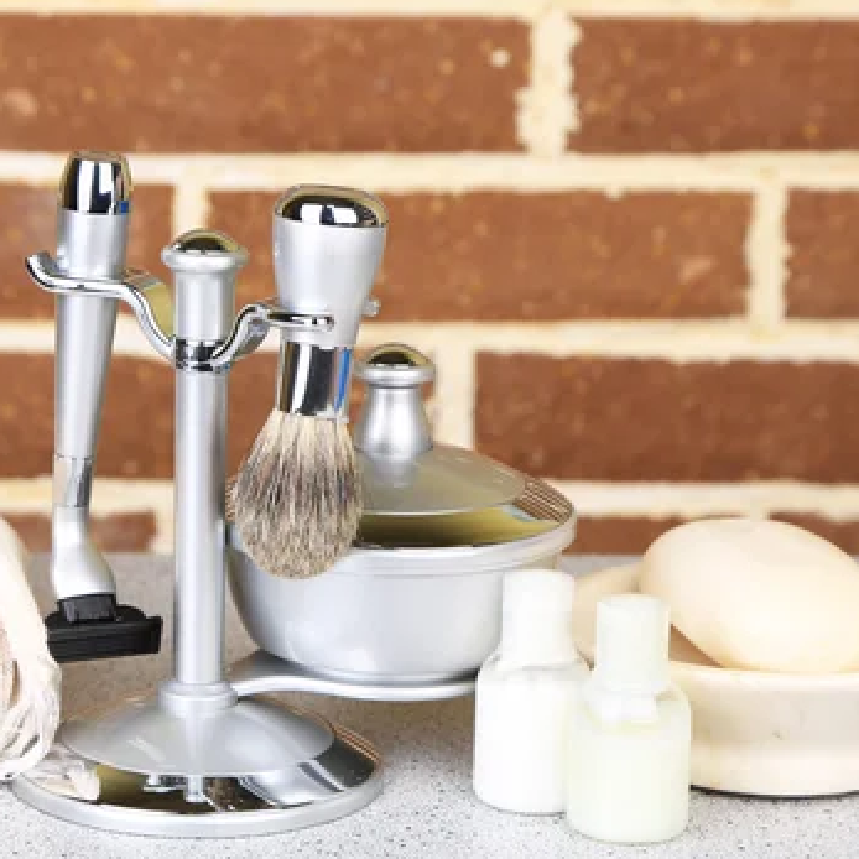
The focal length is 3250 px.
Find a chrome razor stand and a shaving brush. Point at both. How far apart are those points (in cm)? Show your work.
Chrome razor stand: at (199, 706), depth ≈ 89.4 cm
Shaving brush: at (313, 384), depth ≈ 84.8 cm
Difference across the image ≈ 9.4 cm
Depth difference = 89.4 − 84.8 = 4.6 cm
Straight-line distance = √(difference across the image² + depth difference²) = √(9.4² + 4.6²) = 10.5 cm
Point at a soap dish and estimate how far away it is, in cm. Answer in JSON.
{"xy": [813, 704], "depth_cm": 86.3}
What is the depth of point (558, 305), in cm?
126.5
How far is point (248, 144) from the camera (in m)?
1.257
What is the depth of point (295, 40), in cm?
124.8
